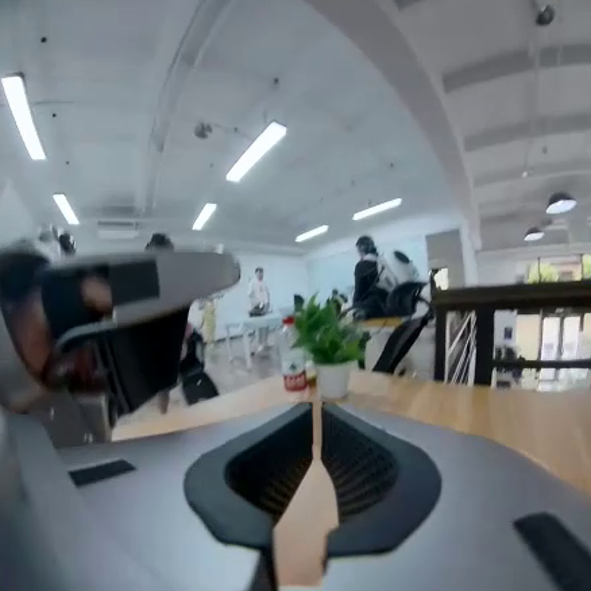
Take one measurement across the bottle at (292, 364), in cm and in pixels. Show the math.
True span ≈ 19.3 cm
Edges: (288, 317), (295, 390)
Span in pixels = √((295 − 288)² + (390 − 317)²) = 73 px
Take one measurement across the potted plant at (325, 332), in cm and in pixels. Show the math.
True span ≈ 23.7 cm
Edges: (310, 300), (348, 379)
Span in pixels = √((348 − 310)² + (379 − 300)²) = 88 px
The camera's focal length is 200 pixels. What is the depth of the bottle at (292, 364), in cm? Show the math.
Depth = focal length × true span / span in pixels = 200 × 19.3 / 73 = 52.9 cm
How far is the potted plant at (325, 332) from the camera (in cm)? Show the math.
Depth = focal length × true span / span in pixels = 200 × 23.7 / 88 = 53.9 cm
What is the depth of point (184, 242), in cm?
463.9
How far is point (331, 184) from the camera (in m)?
4.469
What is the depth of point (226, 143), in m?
2.697
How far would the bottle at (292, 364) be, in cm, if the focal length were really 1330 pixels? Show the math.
Depth = focal length × true span / span in pixels = 1330 × 19.3 / 73 = 351.6 cm
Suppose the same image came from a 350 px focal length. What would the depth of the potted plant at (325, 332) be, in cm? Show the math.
Depth = focal length × true span / span in pixels = 350 × 23.7 / 88 = 94.3 cm
